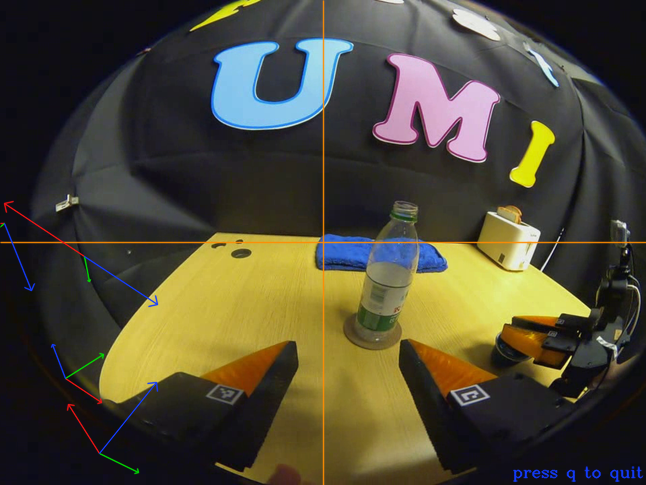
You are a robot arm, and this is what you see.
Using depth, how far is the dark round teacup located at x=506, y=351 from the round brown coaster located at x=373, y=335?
7.6 inches
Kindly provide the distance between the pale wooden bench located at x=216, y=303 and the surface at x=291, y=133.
16.3 inches
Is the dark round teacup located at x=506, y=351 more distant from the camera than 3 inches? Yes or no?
yes
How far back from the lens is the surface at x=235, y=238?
22.8 inches
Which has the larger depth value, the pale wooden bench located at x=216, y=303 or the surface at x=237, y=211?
the surface at x=237, y=211
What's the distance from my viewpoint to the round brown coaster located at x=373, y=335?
10.4 inches
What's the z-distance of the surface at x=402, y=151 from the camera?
17.3 inches
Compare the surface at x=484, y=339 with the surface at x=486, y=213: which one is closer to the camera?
the surface at x=484, y=339
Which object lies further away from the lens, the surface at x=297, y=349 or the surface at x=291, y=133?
the surface at x=291, y=133
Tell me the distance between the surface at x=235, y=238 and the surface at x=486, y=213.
31.0 inches
